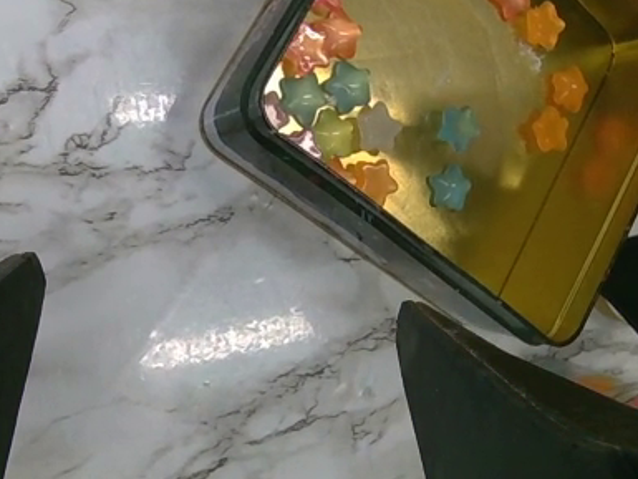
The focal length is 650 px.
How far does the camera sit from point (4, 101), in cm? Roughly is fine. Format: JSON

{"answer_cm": 21}

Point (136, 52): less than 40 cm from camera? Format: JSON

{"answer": true}

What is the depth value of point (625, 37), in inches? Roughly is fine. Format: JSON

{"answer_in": 13}

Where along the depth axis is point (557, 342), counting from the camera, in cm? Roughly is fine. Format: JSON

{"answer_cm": 27}

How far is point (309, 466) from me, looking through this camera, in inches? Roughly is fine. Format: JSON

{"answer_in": 11}

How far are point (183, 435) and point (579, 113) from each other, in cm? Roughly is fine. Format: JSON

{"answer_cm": 24}

